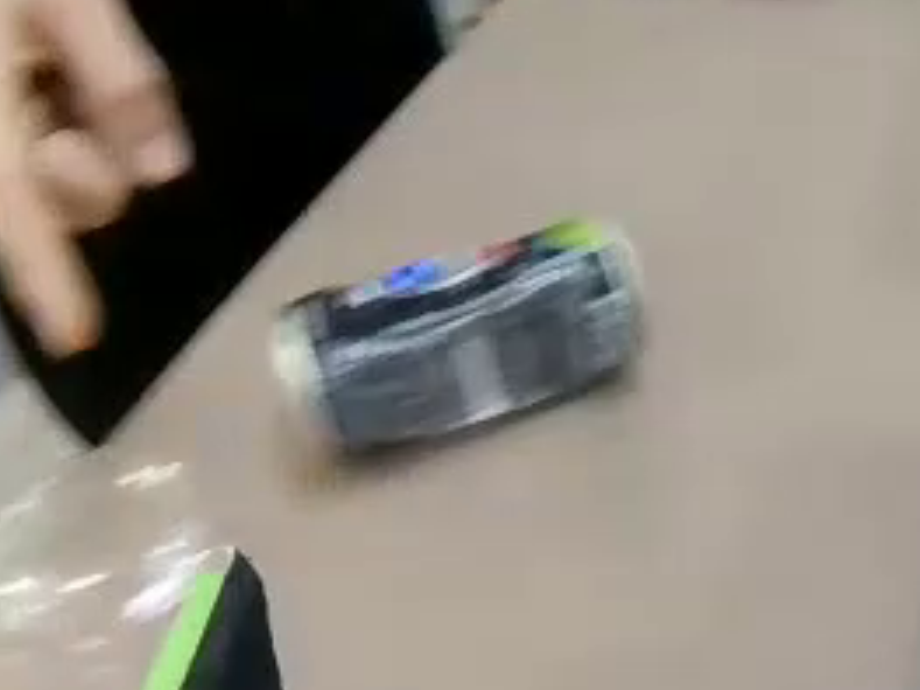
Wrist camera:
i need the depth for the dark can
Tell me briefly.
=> From where the picture was taken, the dark can is about 39.2 centimetres away.
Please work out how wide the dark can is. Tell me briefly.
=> The physical width of the dark can comes out to 5.5 centimetres.
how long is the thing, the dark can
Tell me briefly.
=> Judging from the image, the dark can is about 11.5 centimetres long.
